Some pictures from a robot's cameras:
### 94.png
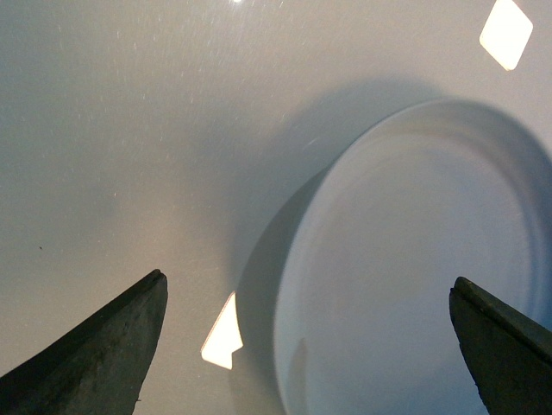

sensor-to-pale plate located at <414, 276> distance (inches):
7.3
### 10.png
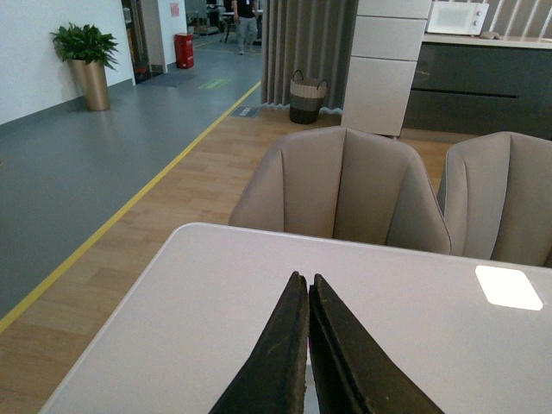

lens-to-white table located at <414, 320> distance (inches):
21.3
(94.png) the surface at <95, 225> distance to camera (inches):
5.2
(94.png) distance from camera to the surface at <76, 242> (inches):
5.1
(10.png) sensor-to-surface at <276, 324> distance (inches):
3.0
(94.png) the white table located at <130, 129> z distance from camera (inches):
5.3
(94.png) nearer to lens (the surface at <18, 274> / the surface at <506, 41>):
surface at <18, 274>
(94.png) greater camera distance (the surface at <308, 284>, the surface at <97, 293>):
surface at <308, 284>
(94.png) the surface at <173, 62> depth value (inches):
5.4
